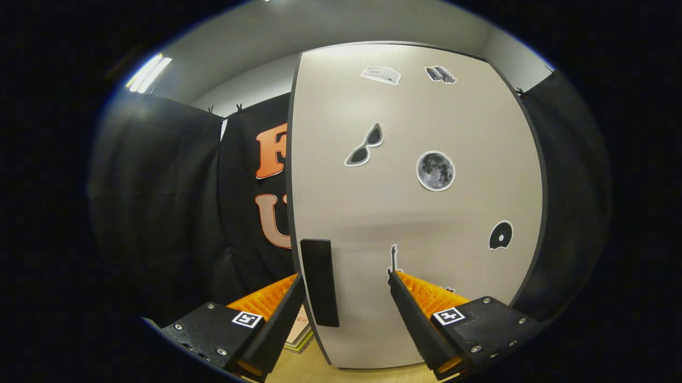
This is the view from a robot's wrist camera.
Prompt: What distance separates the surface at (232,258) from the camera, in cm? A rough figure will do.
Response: Approximately 80 centimetres

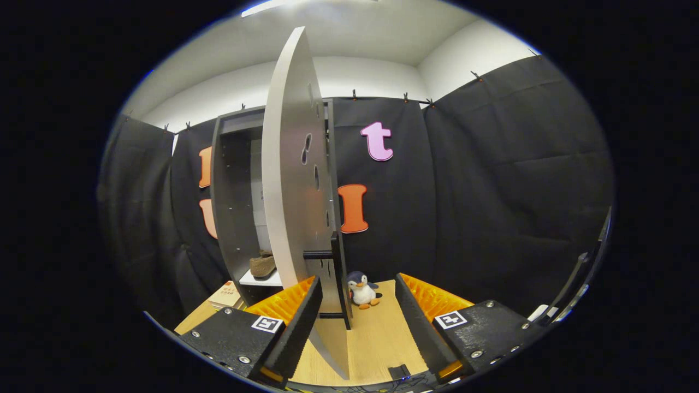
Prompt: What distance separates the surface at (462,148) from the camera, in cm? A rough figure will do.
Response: Approximately 76 centimetres

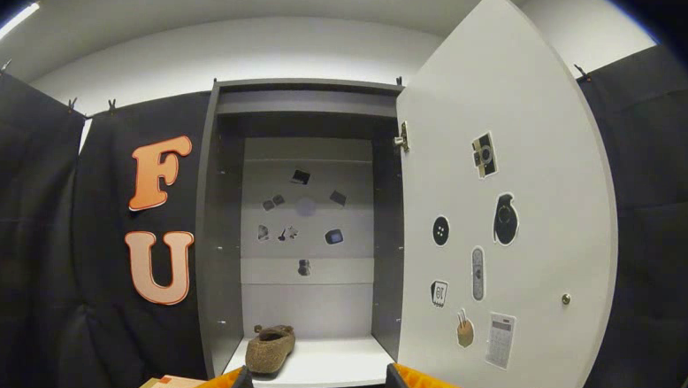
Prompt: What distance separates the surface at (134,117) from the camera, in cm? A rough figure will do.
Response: Approximately 87 centimetres

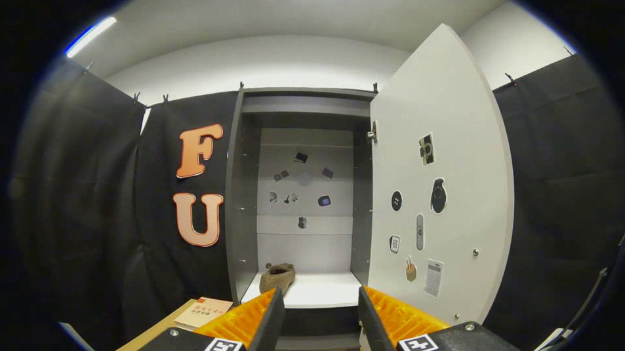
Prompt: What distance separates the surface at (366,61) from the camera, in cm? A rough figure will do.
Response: Approximately 114 centimetres

